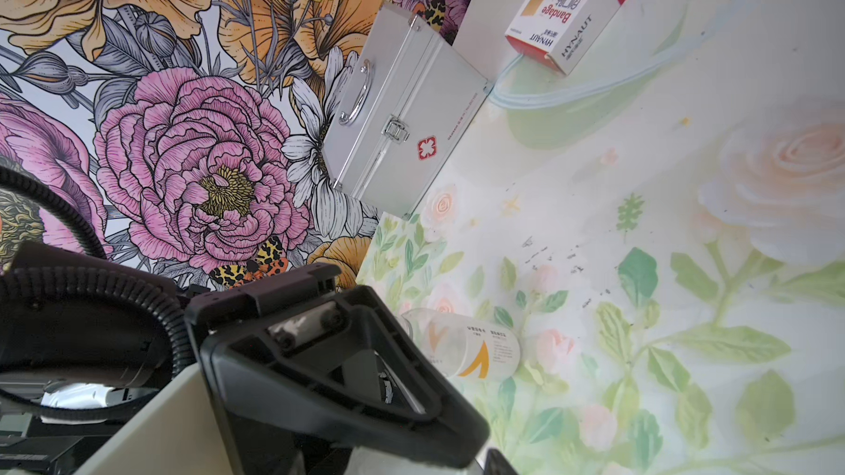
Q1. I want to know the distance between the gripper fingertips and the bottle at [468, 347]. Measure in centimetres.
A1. 23.5 cm.

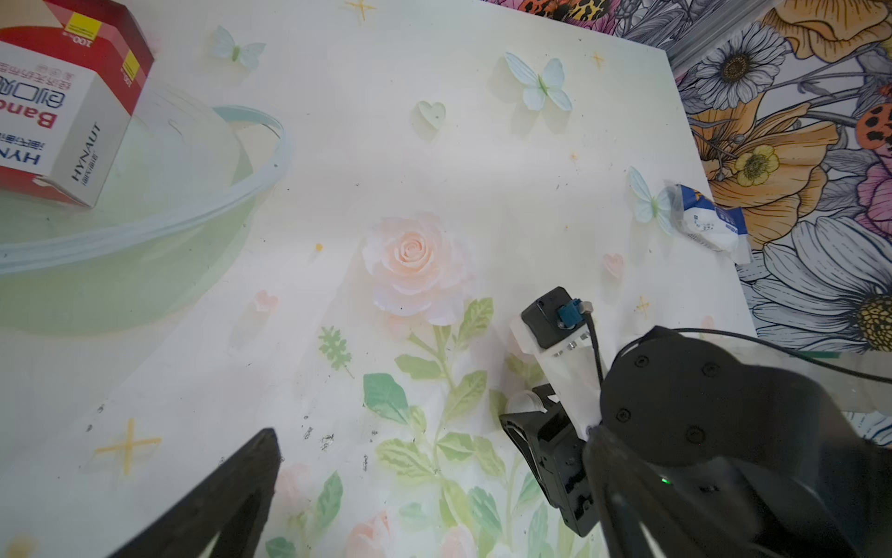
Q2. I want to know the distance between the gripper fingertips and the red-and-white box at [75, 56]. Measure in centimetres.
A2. 31.9 cm.

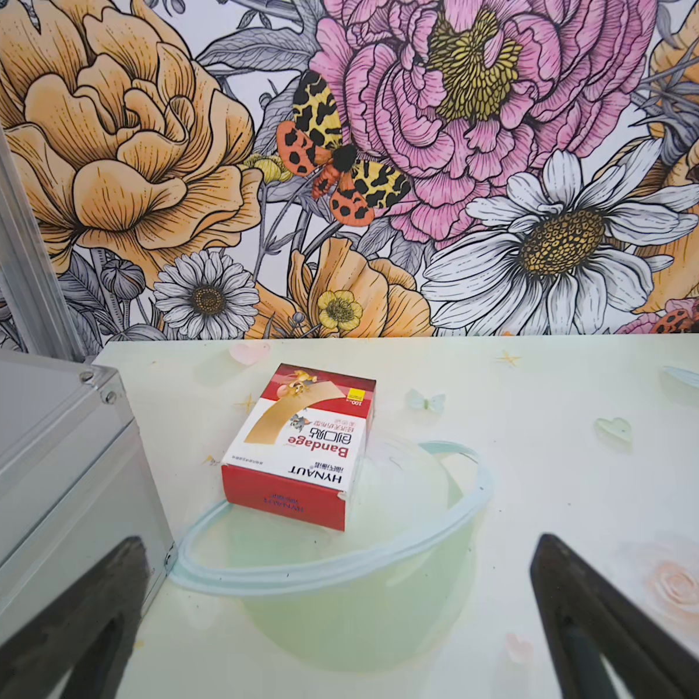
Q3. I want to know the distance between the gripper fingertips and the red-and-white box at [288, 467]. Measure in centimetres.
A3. 21.5 cm.

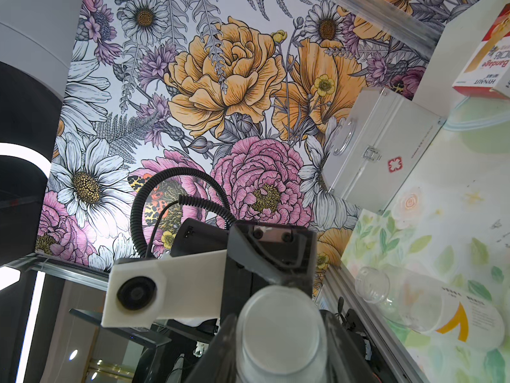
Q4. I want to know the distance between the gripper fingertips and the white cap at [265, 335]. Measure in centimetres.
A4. 1.3 cm.

